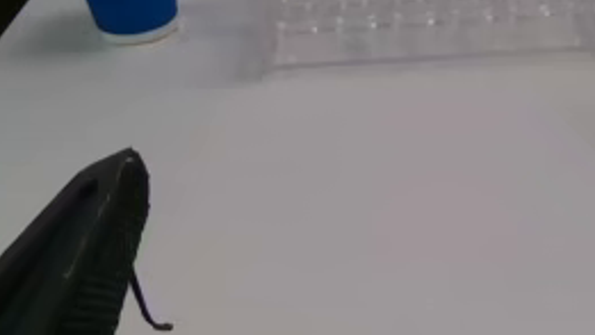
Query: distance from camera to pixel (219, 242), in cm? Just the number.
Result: 36.2
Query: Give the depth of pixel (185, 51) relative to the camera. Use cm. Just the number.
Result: 51.8
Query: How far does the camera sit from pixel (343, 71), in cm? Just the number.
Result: 47.5
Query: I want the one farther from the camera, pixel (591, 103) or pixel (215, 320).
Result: pixel (591, 103)
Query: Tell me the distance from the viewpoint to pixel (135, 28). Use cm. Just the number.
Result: 52.7
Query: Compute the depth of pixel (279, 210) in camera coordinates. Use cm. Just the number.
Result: 37.6
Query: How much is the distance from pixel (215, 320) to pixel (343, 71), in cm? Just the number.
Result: 20.9
